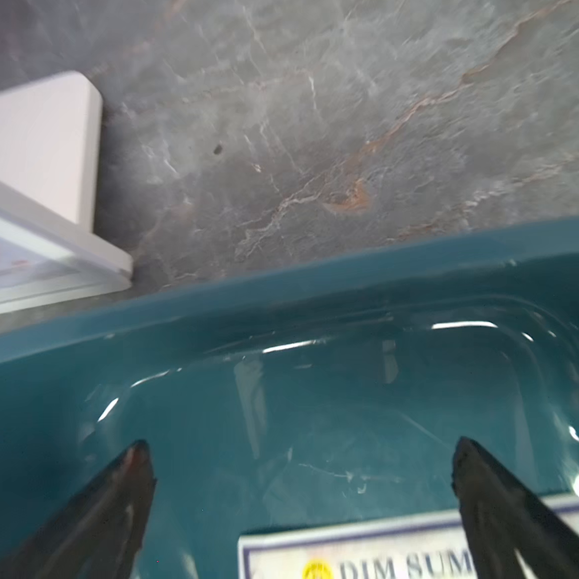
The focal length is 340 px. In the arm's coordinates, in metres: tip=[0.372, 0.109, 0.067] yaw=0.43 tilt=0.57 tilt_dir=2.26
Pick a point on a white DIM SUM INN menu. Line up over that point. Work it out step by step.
White DIM SUM INN menu: at (416, 546)
Where the gripper would land: (321, 408)
Gap right in the picture ≈ 0.038 m
Gap up in the picture ≈ -0.048 m
Picture right, in the arm's axes = (cos(yaw), sin(yaw)) = (cos(0.43), sin(0.43)) = (0.909, 0.417)
Picture up, in the arm's axes = (-sin(yaw), cos(yaw)) = (-0.417, 0.909)
Move = gap right × picture right + gap up × picture up = 0.038 × (0.909, 0.417) + (-0.048) × (-0.417, 0.909) = (0.055, -0.028) m
Target = tip + move = (0.372, 0.109) + (0.055, -0.028) = (0.427, 0.081) m
Length of the move = √(0.055² + (-0.028)²) = 0.062 m
Lined up before the move (within 0.02 m)? 0.062 ≥ 0.02, so no
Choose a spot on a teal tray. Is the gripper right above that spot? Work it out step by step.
Teal tray: at (373, 384)
Where the gripper would land: (321, 408)
Gap right in the picture ≈ 0.022 m
Gap up in the picture ≈ 0.010 m
Picture right, in the arm's axes = (cos(yaw), sin(yaw)) = (cos(0.43), sin(0.43)) = (0.909, 0.417)
Picture up, in the arm's axes = (-sin(yaw), cos(yaw)) = (-0.417, 0.909)
Move = gap right × picture right + gap up × picture up = 0.022 × (0.909, 0.417) + 0.010 × (-0.417, 0.909) = (0.016, 0.018) m
Target = tip + move = (0.372, 0.109) + (0.016, 0.018) = (0.388, 0.127) m
Length of the move = √(0.016² + 0.018²) = 0.024 m
Lined up (within 0.02 m)? 0.024 ≥ 0.02, so no
